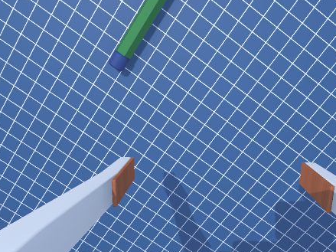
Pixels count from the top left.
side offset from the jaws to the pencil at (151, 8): Left 39 millimeters.
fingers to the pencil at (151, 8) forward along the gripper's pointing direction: 36 millimeters.
